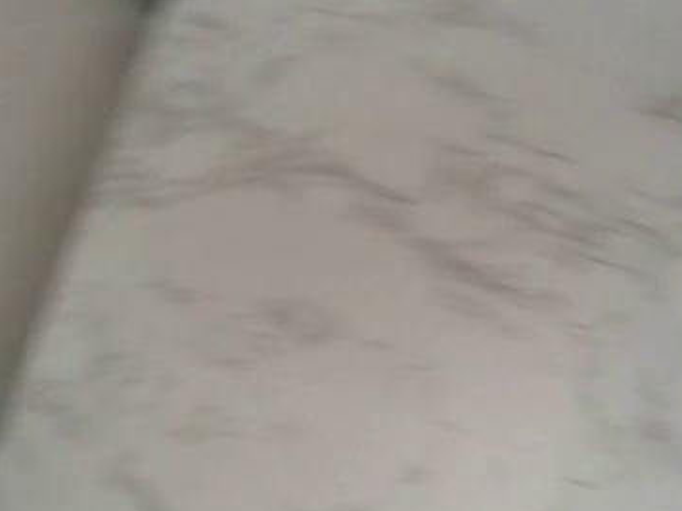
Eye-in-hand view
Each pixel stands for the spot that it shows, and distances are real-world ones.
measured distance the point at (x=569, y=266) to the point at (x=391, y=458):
16 centimeters
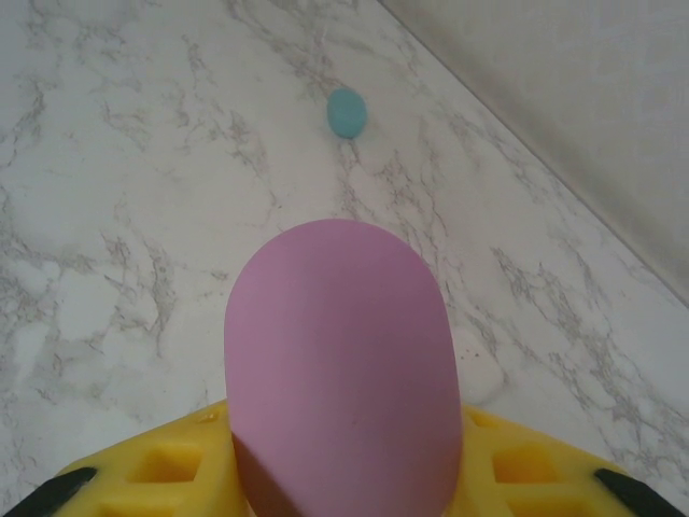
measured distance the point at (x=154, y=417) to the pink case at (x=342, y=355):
26 centimeters
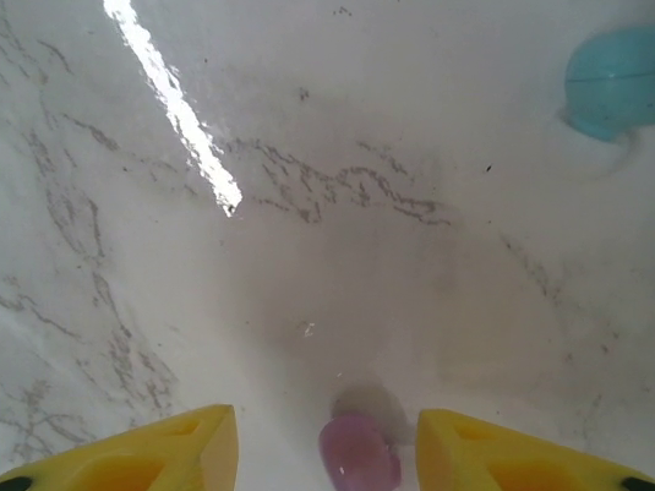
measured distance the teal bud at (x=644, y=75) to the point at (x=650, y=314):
5 centimeters
